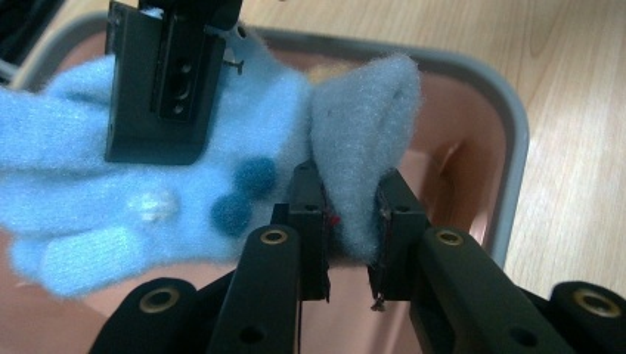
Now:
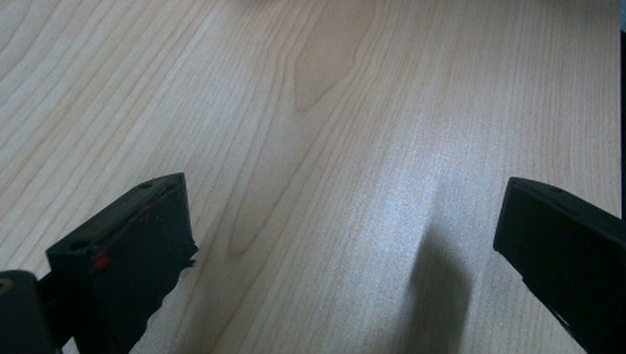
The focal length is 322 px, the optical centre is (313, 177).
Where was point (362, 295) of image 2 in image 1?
[610, 60]
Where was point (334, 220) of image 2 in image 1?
[585, 32]
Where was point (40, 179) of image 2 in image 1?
[428, 40]
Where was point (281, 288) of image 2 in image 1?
[562, 63]
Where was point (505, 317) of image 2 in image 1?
out of view
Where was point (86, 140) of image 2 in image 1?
[441, 22]
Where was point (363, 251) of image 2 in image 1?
[606, 42]
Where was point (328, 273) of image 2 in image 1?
[587, 54]
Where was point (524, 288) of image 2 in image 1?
out of view
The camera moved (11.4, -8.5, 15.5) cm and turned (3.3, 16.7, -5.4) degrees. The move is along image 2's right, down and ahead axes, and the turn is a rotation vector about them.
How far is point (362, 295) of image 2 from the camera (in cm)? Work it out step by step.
Same point in image 1: (610, 60)
Lens distortion: small
Corrected for the turn = (610, 60) rotated by (-3.3, -16.7, 5.4) degrees = (474, 119)
Disparity in y = 119 - 295 = -176 px
Pixels from centre = 119 - 177 = -58 px
Depth = (focal length · move down - pixels from centre · move ahead) / disparity = (322 · (-8.5) - (-58) · 15.5) / (-176) = (-2737 - (-899)) / (-176) = -1838 / (-176) = 10.4 cm
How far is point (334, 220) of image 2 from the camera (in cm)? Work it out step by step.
Same point in image 1: (585, 32)
Lens distortion: small
Corrected for the turn = (585, 32) rotated by (-3.3, -16.7, 5.4) degrees = (458, 93)
Disparity in y = 93 - 220 = -127 px
Pixels from centre = 93 - 177 = -84 px
Depth = (focal length · move down - pixels from centre · move ahead) / disparity = (322 · (-8.5) - (-84) · 15.5) / (-127) = (-2737 - (-1302)) / (-127) = -1435 / (-127) = 11.3 cm
